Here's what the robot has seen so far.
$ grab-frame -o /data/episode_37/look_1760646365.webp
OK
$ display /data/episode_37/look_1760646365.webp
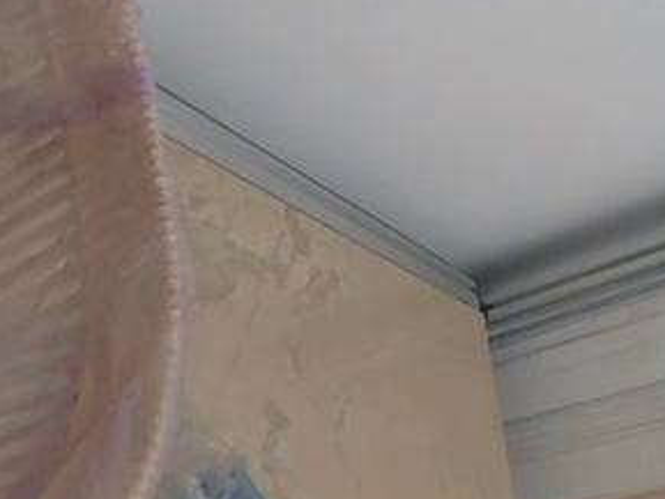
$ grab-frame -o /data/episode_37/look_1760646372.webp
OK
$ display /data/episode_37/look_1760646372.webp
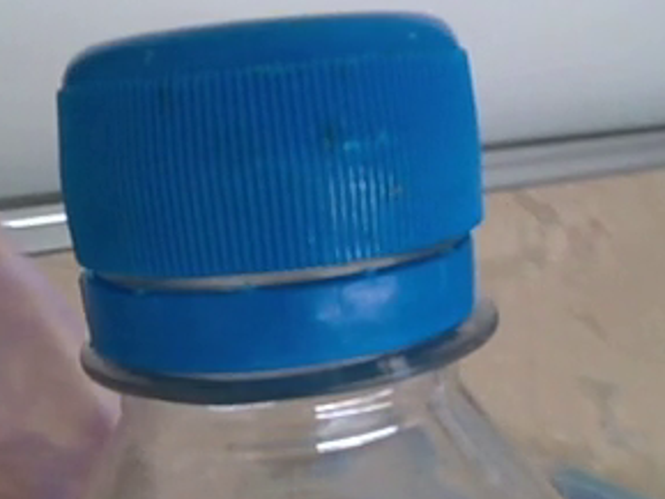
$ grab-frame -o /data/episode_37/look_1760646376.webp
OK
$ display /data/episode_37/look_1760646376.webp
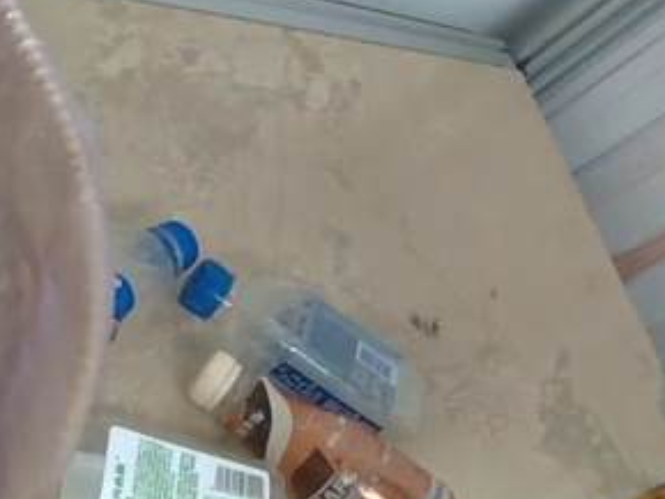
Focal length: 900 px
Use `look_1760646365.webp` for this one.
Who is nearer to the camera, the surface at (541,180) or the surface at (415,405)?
surface at (415,405)

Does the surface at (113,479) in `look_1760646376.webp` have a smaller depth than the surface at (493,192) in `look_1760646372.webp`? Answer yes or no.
Yes.

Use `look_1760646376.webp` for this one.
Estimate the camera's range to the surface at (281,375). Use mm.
514

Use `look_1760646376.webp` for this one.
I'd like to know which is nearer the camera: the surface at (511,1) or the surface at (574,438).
surface at (574,438)

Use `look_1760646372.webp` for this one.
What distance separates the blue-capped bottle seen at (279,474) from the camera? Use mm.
62

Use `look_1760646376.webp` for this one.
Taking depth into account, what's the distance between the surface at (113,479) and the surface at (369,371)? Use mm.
177

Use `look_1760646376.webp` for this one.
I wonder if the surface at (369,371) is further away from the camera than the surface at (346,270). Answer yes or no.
No.

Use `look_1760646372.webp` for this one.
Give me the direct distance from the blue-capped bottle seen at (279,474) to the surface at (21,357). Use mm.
232

